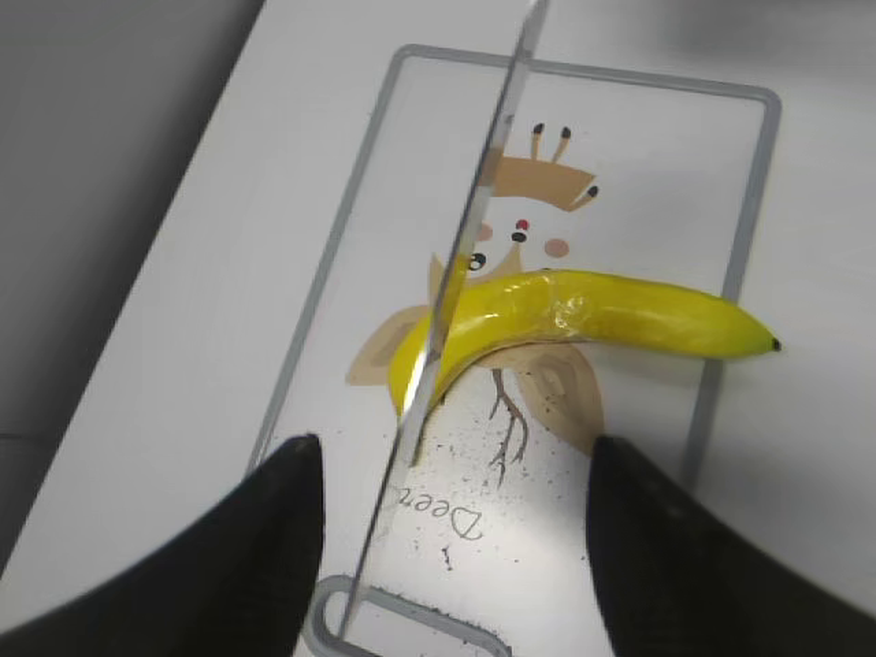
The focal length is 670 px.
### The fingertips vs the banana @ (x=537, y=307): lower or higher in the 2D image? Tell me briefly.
In the 2D image, the fingertips appear lower than the banana @ (x=537, y=307).

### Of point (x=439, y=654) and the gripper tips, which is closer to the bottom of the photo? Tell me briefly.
Point (x=439, y=654) is nearer the bottom of the photo than the gripper tips.

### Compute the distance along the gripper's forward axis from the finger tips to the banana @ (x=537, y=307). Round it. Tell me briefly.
Close to 8 in.

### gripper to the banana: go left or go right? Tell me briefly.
Should be right.

